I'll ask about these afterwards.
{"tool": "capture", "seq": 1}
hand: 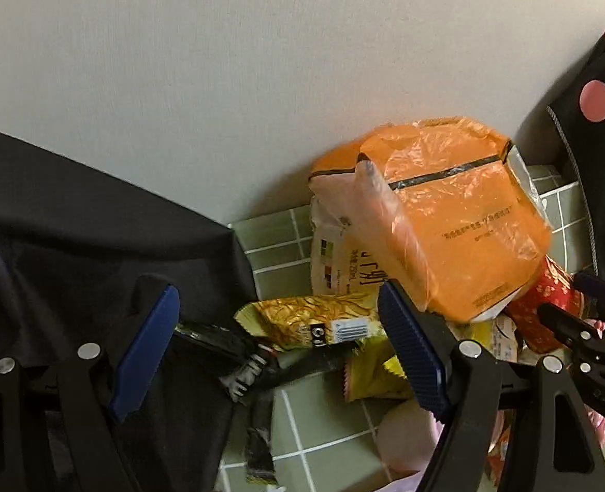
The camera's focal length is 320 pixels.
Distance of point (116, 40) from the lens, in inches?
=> About 4.5 inches
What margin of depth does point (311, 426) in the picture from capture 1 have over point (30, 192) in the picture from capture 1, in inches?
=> About 2.9 inches
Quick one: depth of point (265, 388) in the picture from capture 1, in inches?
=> About 6.7 inches
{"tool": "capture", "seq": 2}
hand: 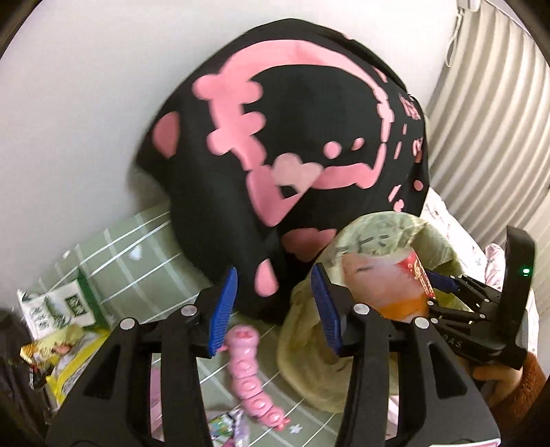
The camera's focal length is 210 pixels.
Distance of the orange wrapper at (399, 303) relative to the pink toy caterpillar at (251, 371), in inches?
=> About 6.7 inches
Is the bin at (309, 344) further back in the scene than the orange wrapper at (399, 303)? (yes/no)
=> Yes
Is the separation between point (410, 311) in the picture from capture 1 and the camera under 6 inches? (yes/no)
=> Yes
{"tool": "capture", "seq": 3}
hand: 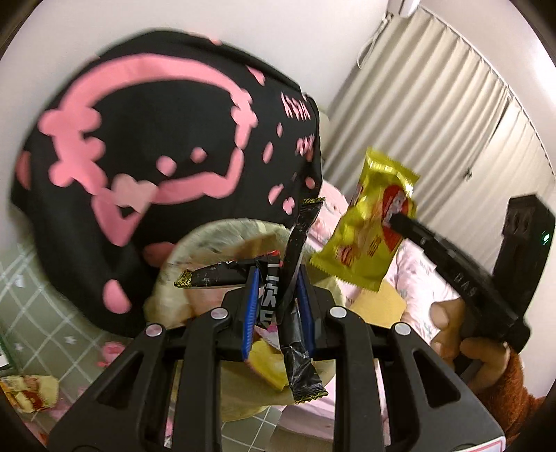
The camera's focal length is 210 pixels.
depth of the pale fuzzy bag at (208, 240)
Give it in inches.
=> About 9.4 inches
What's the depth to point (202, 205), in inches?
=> About 11.9 inches
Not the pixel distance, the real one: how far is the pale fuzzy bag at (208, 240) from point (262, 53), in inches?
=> About 18.3 inches
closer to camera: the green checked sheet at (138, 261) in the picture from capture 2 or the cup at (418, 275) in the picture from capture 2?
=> The cup
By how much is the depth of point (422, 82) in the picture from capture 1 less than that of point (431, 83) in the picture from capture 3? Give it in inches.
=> 42.8 inches
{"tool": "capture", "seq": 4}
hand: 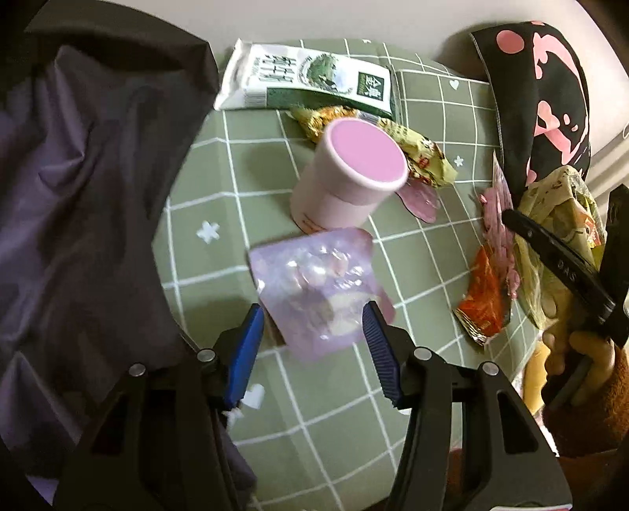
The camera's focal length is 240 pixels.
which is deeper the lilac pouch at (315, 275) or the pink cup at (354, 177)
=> The lilac pouch
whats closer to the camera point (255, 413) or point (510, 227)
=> Point (255, 413)
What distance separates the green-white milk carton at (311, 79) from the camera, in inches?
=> About 6.7 inches
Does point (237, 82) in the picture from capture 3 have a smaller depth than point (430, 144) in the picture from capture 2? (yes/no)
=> Yes
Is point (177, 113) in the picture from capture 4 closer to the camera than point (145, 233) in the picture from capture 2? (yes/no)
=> Yes
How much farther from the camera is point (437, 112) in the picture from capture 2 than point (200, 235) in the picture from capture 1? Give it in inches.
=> 44.0 inches
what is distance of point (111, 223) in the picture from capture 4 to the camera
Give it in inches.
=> About 3.7 inches
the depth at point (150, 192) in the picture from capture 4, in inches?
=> About 4.9 inches
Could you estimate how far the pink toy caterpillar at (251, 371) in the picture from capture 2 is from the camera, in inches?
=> About 7.5 inches
